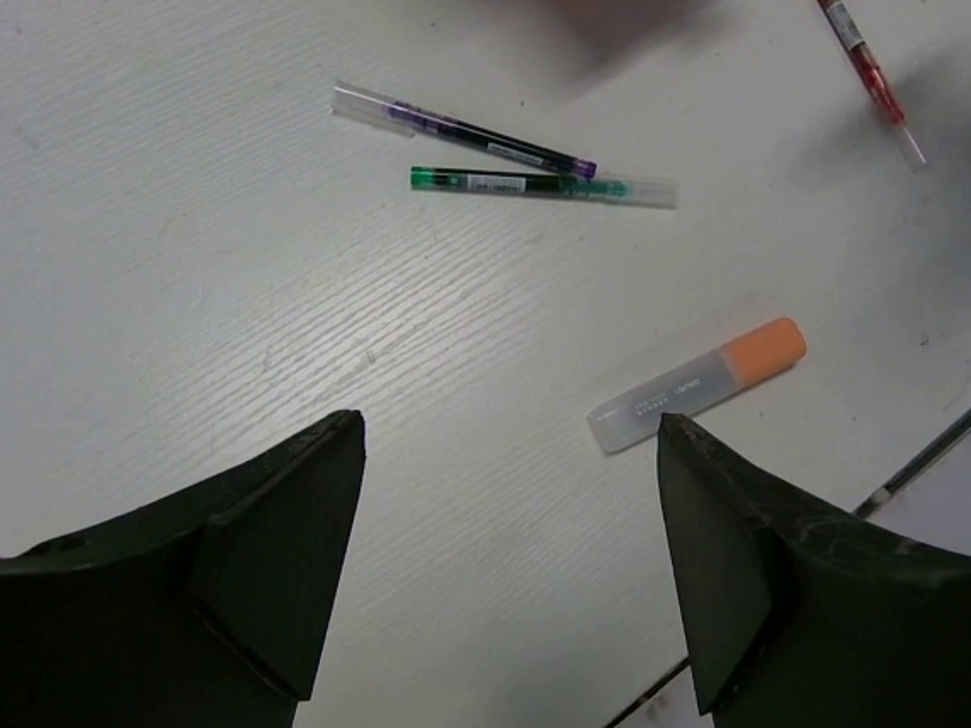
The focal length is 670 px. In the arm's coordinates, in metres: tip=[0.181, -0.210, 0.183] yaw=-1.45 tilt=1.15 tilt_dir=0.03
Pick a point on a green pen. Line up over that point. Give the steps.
Green pen: pixel (429, 179)
Where the gripper would land: (453, 478)
Offset right in the picture ≈ -0.017 m
Offset up in the picture ≈ 0.149 m
Picture right, in the arm's axes = (cos(yaw), sin(yaw)) = (cos(-1.45), sin(-1.45)) = (0.121, -0.993)
Picture up, in the arm's axes = (-sin(yaw), cos(yaw)) = (0.993, 0.121)
Move = offset right × picture right + offset up × picture up = -0.017 × (0.121, -0.993) + 0.149 × (0.993, 0.121) = (0.146, 0.035) m
Goal = tip + move = (0.181, -0.210) + (0.146, 0.035) = (0.327, -0.175) m
Length of the move = √(0.146² + 0.035²) = 0.150 m
Lined up before moving (within 0.02 m)? 0.150 ≥ 0.02, so no
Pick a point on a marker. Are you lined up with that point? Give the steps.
Marker: pixel (352, 102)
Where the gripper would land: (453, 478)
Offset right in the picture ≈ -0.058 m
Offset up in the picture ≈ 0.191 m
Picture right, in the arm's axes = (cos(yaw), sin(yaw)) = (cos(-1.45), sin(-1.45)) = (0.121, -0.993)
Picture up, in the arm's axes = (-sin(yaw), cos(yaw)) = (0.993, 0.121)
Move = offset right × picture right + offset up × picture up = -0.058 × (0.121, -0.993) + 0.191 × (0.993, 0.121) = (0.183, 0.081) m
Goal = tip + move = (0.181, -0.210) + (0.183, 0.081) = (0.364, -0.129) m
Length of the move = √(0.183² + 0.081²) = 0.200 m
Lined up (within 0.02 m)? 0.200 ≥ 0.02, so no
